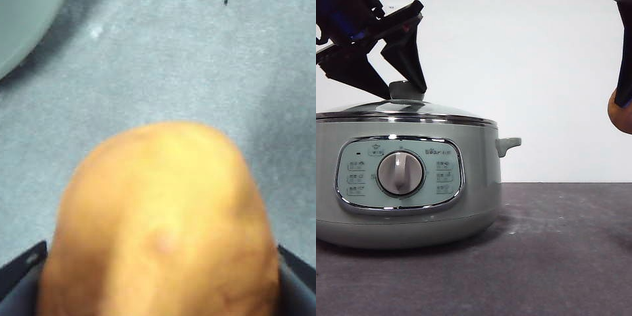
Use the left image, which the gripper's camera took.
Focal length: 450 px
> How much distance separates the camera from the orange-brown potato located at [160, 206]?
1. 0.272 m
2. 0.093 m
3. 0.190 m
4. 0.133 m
2
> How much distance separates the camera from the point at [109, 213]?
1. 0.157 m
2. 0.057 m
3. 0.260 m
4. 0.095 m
4
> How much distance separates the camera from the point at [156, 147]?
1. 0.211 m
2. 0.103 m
2
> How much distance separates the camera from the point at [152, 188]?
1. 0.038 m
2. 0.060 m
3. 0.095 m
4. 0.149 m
3
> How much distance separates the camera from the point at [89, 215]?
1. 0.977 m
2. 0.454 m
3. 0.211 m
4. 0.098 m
4
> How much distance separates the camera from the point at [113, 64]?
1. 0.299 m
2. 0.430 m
1
